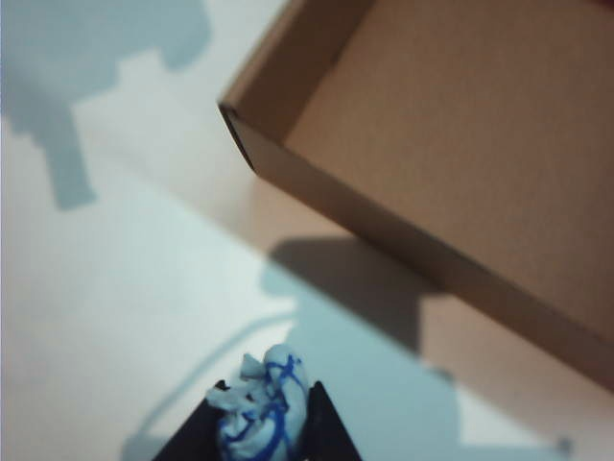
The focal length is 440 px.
Q1. Check which of the spot at (553, 321) and the spot at (50, 239) is farther from the camera.
A1. the spot at (50, 239)

Q2. what is distance of the spot at (371, 381) to the camera
A2. ~188 millimeters

Q3. Estimate the distance between the camera and the spot at (310, 138).
A3. ~211 millimeters

